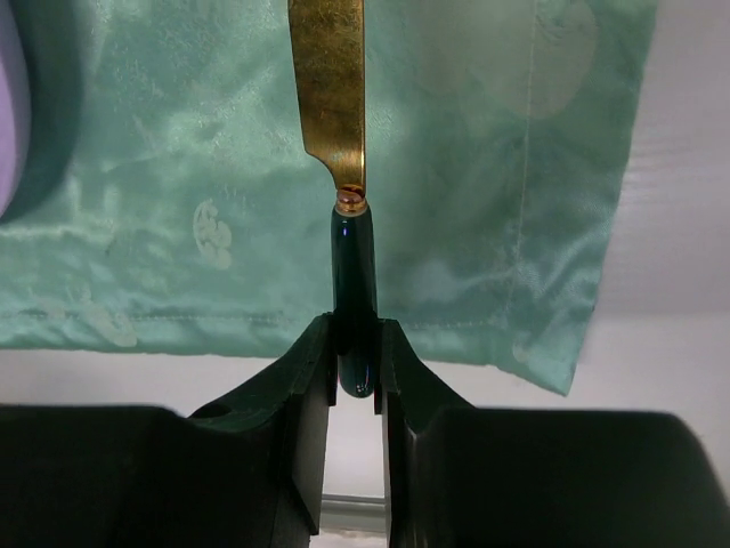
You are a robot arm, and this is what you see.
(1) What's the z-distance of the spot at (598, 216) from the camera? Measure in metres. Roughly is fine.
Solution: approximately 0.15 metres
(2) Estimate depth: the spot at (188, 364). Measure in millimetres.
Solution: approximately 240 millimetres
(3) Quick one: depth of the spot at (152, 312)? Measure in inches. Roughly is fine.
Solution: approximately 8 inches
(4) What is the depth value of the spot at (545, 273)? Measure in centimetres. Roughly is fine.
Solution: approximately 16 centimetres
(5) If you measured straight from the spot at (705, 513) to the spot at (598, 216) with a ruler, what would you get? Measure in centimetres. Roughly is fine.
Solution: approximately 13 centimetres
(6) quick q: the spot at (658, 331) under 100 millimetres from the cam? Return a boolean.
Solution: false
